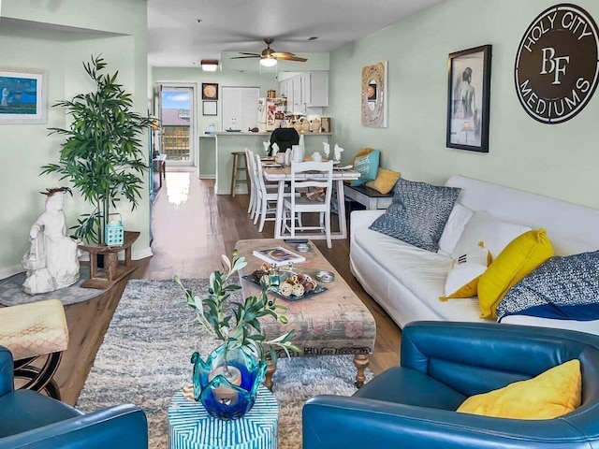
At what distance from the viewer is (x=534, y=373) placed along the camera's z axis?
187 cm

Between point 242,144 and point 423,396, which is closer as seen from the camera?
point 423,396

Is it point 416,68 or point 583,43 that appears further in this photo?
point 416,68

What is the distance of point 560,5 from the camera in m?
3.53

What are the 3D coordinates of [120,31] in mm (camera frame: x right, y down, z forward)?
(-1550, -1672, 5094)

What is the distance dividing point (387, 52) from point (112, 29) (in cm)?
318

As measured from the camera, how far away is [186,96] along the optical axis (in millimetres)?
14703

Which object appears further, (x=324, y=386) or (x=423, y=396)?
(x=324, y=386)

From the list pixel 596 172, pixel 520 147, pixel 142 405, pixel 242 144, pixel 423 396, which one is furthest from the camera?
pixel 242 144

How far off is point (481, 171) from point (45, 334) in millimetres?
3402

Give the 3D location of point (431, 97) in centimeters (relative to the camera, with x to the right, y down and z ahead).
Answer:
(125, -120, 555)

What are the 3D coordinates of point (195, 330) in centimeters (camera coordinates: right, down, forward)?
(-65, 67, 369)

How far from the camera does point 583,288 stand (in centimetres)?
249

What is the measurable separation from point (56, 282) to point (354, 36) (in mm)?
4961

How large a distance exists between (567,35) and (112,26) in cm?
358

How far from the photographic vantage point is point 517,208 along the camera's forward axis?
3691 millimetres

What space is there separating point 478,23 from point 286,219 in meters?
3.22

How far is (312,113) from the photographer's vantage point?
10.1m

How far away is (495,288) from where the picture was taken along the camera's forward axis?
111 inches

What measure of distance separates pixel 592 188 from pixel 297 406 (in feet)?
6.73

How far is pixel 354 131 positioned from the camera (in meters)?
8.27

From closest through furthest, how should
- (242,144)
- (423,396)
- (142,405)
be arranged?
(423,396), (142,405), (242,144)

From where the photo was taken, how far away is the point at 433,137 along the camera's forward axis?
5.52 m
